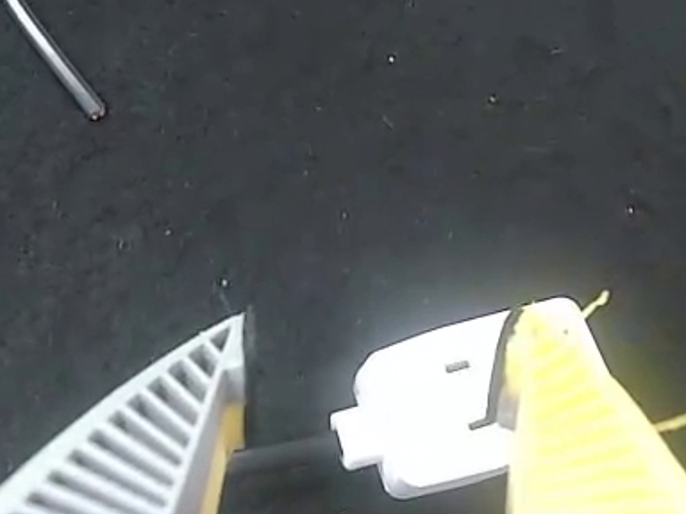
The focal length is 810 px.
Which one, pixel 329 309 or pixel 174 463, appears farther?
pixel 329 309

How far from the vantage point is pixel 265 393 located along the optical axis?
173 mm

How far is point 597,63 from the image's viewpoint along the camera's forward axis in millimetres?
221

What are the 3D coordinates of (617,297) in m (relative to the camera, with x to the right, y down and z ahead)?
(0.065, 0.009, 0.193)

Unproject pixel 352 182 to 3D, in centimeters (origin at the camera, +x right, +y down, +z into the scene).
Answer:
(0.2, -1.8, 19.6)

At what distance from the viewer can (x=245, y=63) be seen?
0.677 feet

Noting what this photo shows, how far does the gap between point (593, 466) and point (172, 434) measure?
0.162 ft

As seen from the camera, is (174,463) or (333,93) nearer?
(174,463)

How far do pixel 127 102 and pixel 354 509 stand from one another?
10.9 centimetres

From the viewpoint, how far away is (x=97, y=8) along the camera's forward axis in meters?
0.21

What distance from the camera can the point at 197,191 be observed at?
0.624 ft

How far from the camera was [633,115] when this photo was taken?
0.706 ft

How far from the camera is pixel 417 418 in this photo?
0.510ft

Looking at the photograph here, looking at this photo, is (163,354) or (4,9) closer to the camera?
(163,354)

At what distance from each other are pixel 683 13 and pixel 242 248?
14.6cm

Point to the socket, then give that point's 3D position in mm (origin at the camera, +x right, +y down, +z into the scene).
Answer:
(435, 423), at (17, 32, 155)

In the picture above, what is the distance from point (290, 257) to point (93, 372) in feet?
0.16

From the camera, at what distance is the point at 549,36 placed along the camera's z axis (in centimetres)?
22.3
